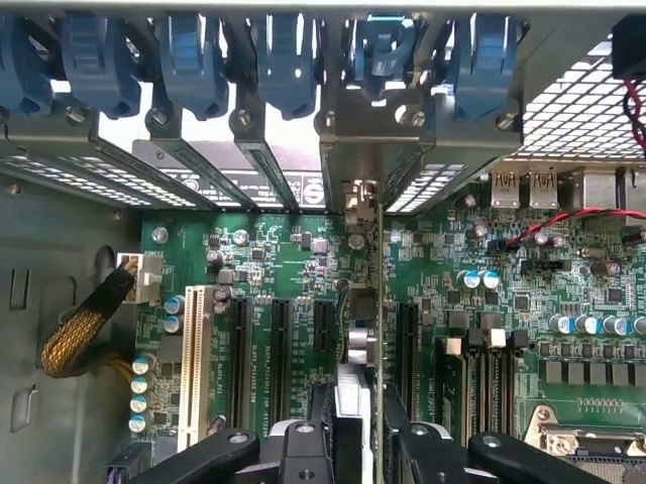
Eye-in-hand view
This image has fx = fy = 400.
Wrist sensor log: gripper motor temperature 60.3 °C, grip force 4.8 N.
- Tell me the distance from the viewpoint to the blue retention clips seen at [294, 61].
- 7.9 centimetres
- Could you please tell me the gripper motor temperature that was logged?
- 60.3 °C
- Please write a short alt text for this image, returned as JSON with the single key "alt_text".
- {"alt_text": "A robot gripper reaching down into an open computer case with a green circuit board and a row of blue plastic clips"}
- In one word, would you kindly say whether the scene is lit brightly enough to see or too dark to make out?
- Bright
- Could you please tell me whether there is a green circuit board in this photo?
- Yes, there is.
